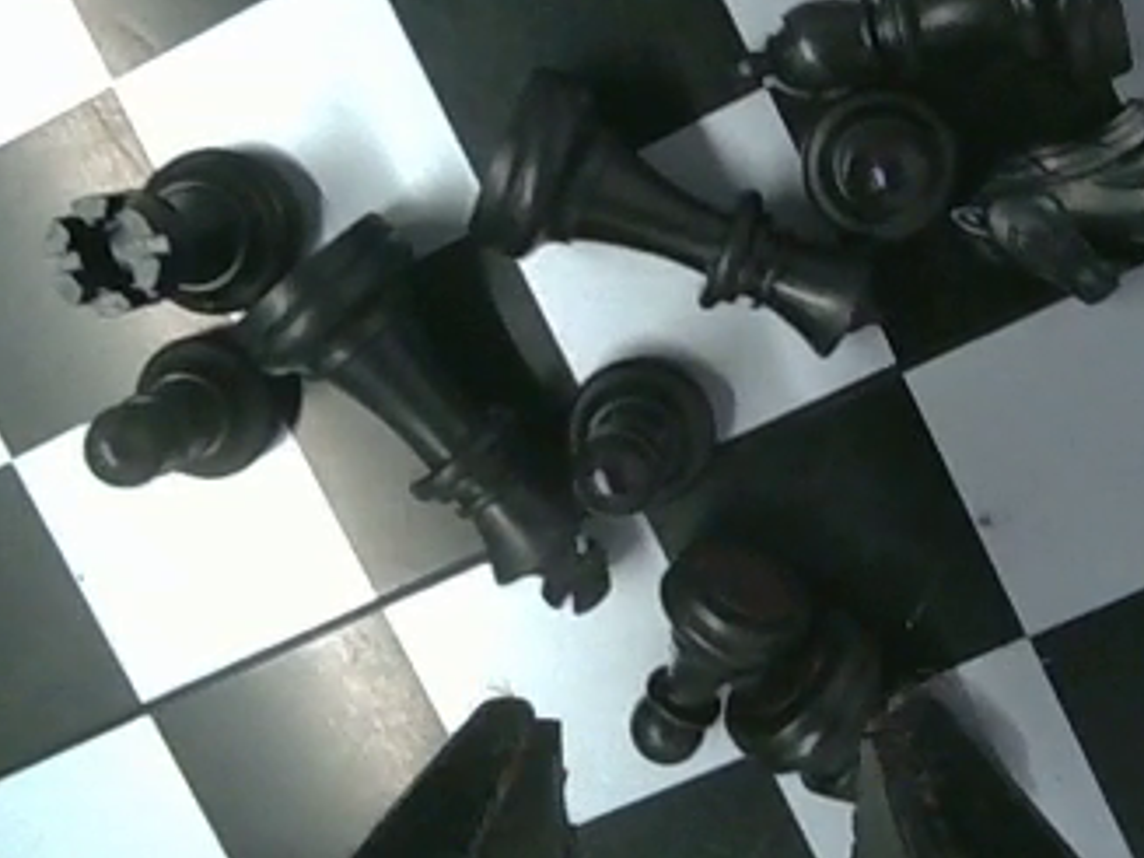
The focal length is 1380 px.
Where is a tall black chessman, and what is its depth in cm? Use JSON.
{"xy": [337, 320], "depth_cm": 13.1}
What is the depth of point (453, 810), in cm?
7.3
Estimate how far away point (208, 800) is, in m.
0.158
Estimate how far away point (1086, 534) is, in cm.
14.4
